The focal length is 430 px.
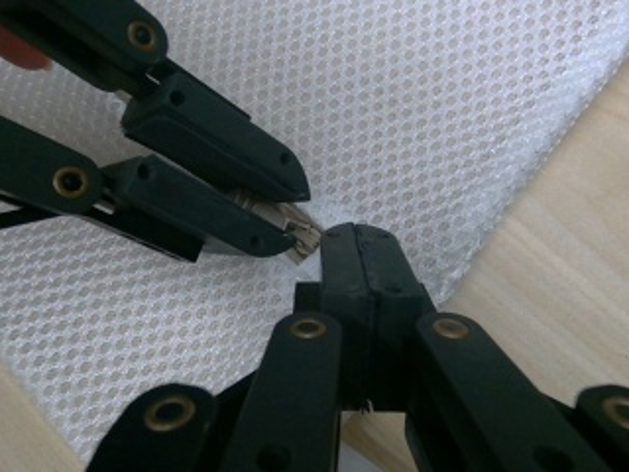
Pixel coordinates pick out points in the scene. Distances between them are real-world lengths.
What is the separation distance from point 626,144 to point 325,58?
0.088 meters

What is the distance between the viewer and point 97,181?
0.069 meters

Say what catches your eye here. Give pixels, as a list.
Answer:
- toggle [289, 225]

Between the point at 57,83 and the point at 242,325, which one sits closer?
the point at 242,325

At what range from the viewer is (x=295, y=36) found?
0.130m

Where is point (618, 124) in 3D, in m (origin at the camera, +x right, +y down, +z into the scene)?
(0.085, -0.031, 0.117)

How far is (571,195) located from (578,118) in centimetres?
2.3

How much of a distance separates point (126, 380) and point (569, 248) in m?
0.121

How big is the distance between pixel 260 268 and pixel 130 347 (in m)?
0.041

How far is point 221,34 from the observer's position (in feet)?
0.436

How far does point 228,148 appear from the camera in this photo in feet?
0.284

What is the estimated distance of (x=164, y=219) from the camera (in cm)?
8.0

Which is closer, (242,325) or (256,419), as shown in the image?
(256,419)

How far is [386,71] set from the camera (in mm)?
125

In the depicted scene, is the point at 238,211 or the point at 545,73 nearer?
the point at 238,211

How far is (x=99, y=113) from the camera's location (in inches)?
5.17

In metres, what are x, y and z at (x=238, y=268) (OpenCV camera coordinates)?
(-0.020, 0.009, 0.116)

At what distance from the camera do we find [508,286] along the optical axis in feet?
0.362
